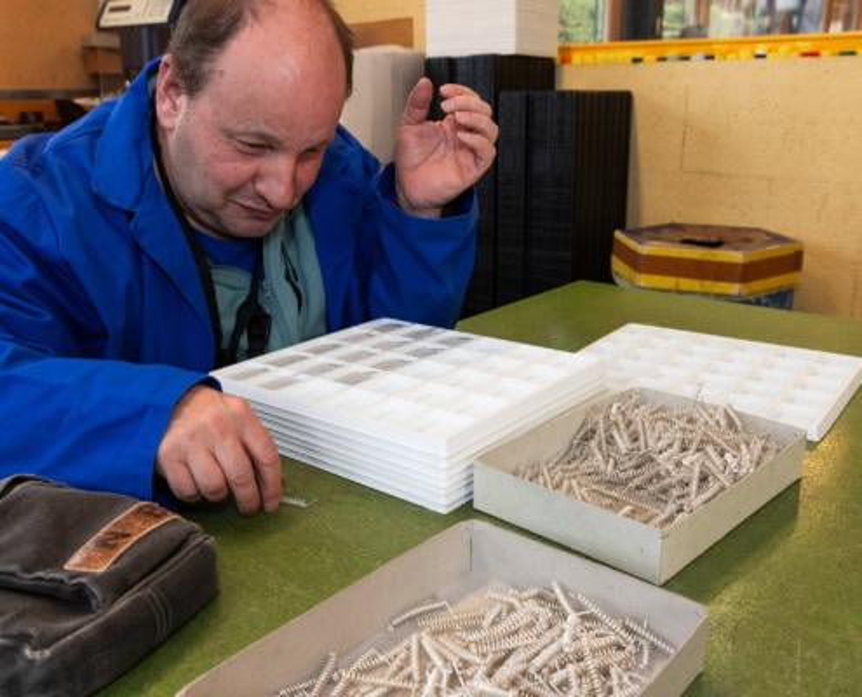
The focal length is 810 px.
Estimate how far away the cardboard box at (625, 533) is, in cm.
84.9
